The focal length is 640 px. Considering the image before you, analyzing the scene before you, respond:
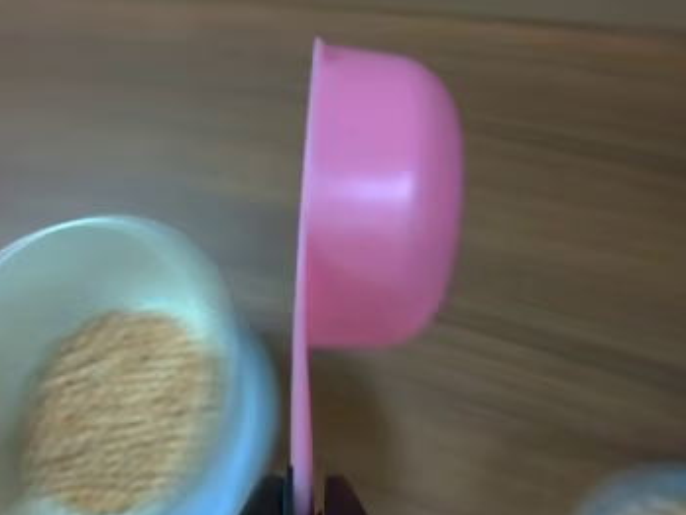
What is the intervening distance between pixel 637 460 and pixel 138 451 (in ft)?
0.830

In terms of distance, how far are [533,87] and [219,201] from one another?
0.741ft

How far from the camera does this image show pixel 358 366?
371 mm

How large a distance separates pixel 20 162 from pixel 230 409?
322 mm

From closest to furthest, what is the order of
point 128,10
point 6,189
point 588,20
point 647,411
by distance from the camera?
point 647,411
point 588,20
point 6,189
point 128,10

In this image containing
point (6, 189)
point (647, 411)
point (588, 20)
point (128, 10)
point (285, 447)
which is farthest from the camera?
point (128, 10)

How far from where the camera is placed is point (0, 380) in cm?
34.2

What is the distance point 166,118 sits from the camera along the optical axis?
1.616 ft

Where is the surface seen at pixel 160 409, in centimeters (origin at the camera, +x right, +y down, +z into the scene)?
(-9.8, 8.1, 33.3)

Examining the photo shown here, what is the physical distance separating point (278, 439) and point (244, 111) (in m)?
0.247

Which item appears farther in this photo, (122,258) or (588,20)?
(588,20)

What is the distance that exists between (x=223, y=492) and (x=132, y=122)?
0.999 feet

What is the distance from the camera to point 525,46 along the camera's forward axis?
0.449 m

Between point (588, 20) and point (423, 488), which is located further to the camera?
point (588, 20)

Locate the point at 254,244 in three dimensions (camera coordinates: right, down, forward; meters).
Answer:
(-0.059, -0.008, 0.423)

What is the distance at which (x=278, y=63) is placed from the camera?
0.493 metres

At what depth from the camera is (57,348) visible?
1.179 feet

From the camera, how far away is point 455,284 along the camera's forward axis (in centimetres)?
38.1

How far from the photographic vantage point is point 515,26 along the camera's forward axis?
45.9 cm

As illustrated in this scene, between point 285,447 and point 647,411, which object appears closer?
point 647,411

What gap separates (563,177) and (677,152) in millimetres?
66

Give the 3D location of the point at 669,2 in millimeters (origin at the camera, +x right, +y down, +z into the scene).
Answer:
(204, -159, 413)

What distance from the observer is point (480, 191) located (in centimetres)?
40.6
